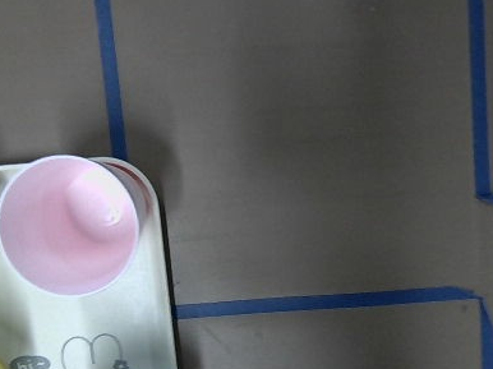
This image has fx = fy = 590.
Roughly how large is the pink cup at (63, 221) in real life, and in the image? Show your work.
True size ≈ 8.1 cm
Opposite edges: (16, 174), (118, 276)
Size in pixels = √((118 − 16)² + (276 − 174)²) = 144 px
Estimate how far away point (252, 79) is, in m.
0.372
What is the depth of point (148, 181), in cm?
38.0
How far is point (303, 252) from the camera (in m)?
0.388
